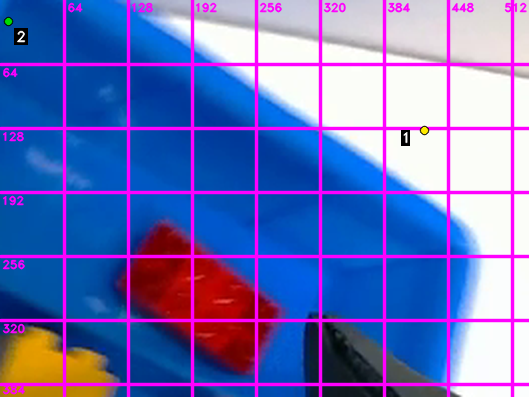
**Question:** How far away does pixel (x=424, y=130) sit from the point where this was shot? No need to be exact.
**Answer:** 418 millimetres

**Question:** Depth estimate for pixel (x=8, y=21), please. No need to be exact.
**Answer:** 247 millimetres

